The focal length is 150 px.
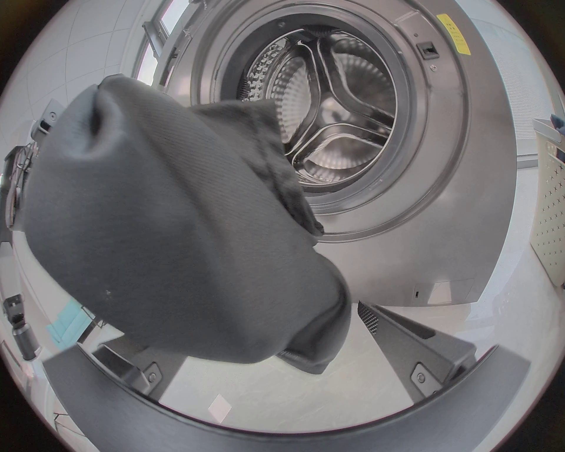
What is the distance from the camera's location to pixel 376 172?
175mm

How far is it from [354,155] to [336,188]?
0.805ft

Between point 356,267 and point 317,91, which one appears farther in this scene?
point 317,91

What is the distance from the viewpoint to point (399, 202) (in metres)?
0.187

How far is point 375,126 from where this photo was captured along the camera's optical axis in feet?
1.110

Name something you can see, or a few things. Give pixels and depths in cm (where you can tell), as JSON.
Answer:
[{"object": "steel drum", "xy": [329, 112], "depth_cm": 37.1}, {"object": "hanging cloth", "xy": [176, 235]}]

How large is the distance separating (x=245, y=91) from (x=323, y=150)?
0.304 meters

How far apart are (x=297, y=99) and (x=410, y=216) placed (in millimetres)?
464

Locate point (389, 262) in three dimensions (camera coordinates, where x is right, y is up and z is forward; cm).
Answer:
(19.1, -6.4, 23.6)

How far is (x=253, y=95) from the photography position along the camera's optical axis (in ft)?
0.881

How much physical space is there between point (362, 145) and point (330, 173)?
14.1cm

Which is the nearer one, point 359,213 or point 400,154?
point 400,154

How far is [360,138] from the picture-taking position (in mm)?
380

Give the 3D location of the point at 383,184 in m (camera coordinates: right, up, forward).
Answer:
(0.138, 0.056, 0.181)

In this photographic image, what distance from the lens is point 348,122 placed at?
36.5 centimetres

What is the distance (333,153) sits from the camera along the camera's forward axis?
1.489ft

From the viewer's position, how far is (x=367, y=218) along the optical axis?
229mm

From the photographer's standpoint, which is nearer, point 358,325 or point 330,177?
point 358,325
